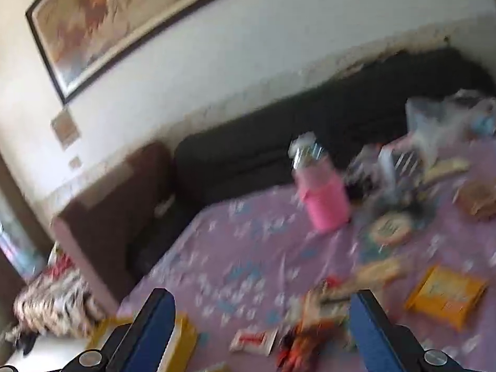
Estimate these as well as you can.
If a tool must reach the pink bottle at <323, 198> from the side facing the yellow packet at <446, 298>, is that right or left, from the camera's view?
right
If the screen darkens row by row starting at the bottom, which of the yellow packet at <446, 298> or the pink bottle at <323, 198> goes dark first?
the yellow packet
Sweeping across the image from its left edge, which of the yellow packet at <446, 298> or the pink bottle at <323, 198> would the gripper draw level with first?
the pink bottle
If the yellow packet at <446, 298> were moved to exactly where the pink bottle at <323, 198> is, would it look bigger in the photo?
no
With equal real widths, which would appear narrower in the image: the yellow packet at <446, 298> or the pink bottle at <323, 198>?
the pink bottle
